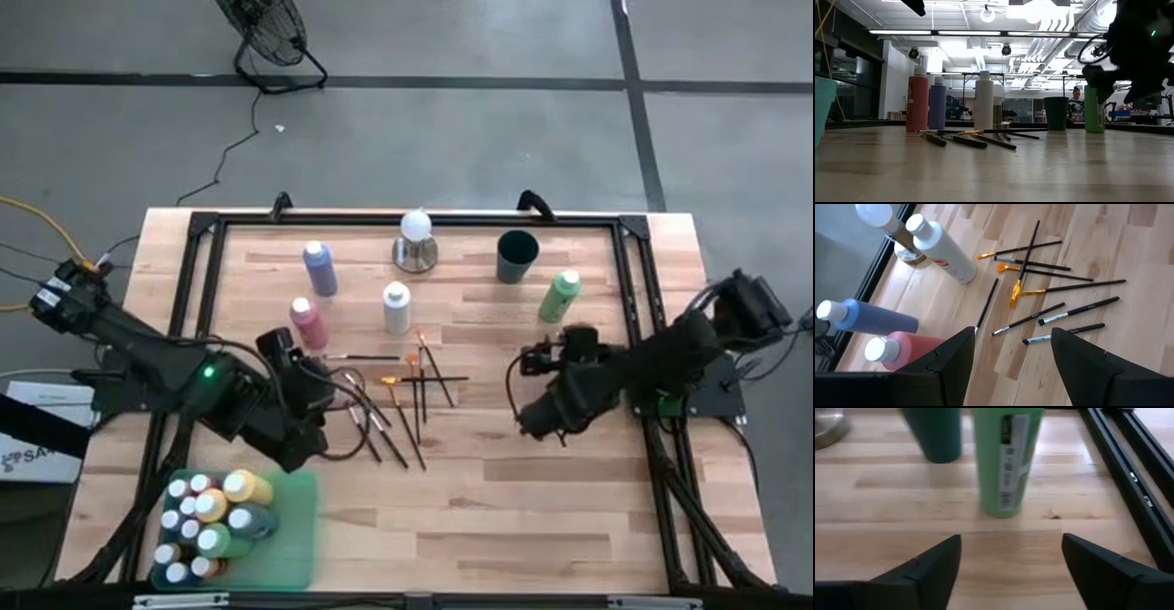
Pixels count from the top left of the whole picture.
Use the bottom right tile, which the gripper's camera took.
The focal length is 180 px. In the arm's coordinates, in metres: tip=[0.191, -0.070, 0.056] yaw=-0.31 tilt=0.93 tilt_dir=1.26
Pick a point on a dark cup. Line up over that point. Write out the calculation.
Dark cup: at (939, 433)
Going straight down, the gripper lands at: (1009, 572)
Error right in the image ≈ -0.077 m
Error up in the image ≈ 0.140 m
Image right, in the arm's axes = (cos(yaw), sin(yaw)) = (cos(-0.31), sin(-0.31)) = (0.952, -0.305)
Image up, in the arm's axes = (-sin(yaw), cos(yaw)) = (0.305, 0.952)
Move = error right × image right + error up × image up = -0.077 × (0.952, -0.305) + 0.140 × (0.305, 0.952) = (-0.031, 0.157) m
Goal = tip + move = (0.191, -0.070) + (-0.031, 0.157) = (0.160, 0.087) m
Length of the move = √((-0.031)² + 0.157²) = 0.160 m
Lined up before the move (within 0.02 m)? 0.160 ≥ 0.02, so no
